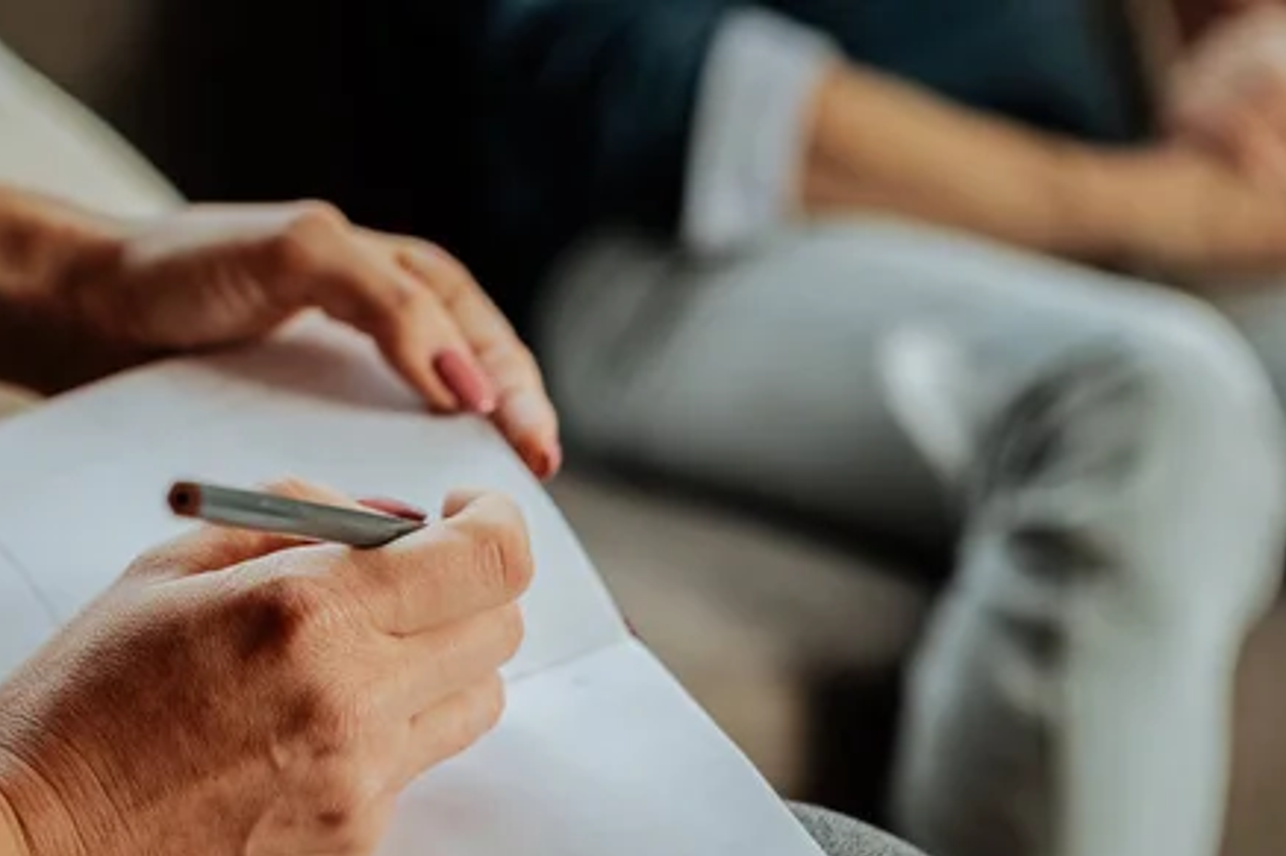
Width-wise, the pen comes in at 0.7 cm.
